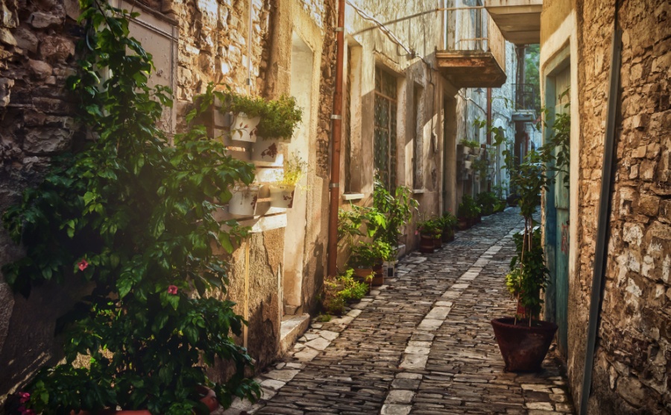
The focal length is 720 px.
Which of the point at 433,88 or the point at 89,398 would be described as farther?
the point at 433,88

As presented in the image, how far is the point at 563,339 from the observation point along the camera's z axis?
6461 millimetres

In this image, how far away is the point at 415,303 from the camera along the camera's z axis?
8.97 m

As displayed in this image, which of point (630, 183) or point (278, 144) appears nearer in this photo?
point (630, 183)

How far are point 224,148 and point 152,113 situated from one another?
0.46m

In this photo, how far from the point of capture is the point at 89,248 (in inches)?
142

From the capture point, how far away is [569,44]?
5.95m

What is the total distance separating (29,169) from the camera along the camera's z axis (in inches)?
130

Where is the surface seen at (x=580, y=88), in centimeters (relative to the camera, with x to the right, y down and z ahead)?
(185, -90, 541)

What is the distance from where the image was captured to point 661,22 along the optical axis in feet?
11.8

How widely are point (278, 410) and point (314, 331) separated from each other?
2450 mm

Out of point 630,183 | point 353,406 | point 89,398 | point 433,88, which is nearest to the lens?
point 89,398

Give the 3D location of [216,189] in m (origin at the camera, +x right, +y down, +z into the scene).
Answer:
(-0.63, -0.09, 3.80)

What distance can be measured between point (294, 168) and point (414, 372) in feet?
7.50

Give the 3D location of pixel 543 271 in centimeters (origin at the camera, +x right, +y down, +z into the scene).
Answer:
(191, 58, 657)

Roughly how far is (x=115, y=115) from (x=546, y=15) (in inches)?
193

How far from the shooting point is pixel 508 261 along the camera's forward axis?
492 inches

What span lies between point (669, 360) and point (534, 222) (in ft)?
11.8

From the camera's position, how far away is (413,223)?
13.6 meters

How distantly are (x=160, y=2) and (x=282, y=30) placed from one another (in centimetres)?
212

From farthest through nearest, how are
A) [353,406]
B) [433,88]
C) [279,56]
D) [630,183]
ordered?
[433,88] > [279,56] > [353,406] > [630,183]

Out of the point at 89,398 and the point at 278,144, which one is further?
the point at 278,144

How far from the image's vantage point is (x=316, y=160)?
26.7 ft
